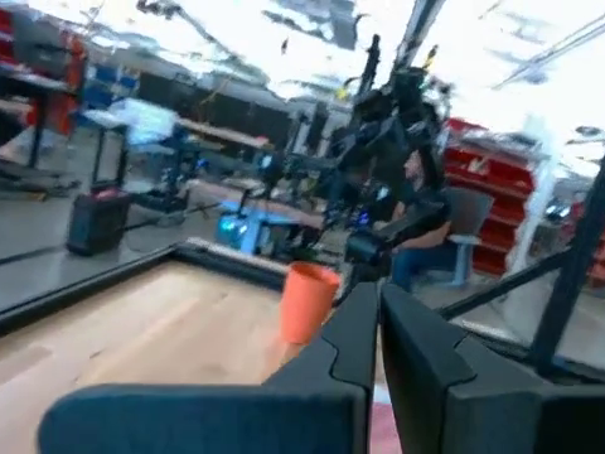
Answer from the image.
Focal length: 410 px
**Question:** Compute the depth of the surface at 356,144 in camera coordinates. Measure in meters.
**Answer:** Around 0.672 meters.

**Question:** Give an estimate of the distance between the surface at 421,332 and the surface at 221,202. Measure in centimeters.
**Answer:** It comes to 231.5 centimeters.

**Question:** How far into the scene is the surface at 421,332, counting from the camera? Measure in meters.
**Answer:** Roughly 0.075 meters.

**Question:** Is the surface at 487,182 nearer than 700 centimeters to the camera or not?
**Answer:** Yep

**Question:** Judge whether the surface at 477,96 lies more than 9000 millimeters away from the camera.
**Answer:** Nope

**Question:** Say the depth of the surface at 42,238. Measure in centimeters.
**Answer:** It's 297.5 centimeters away.

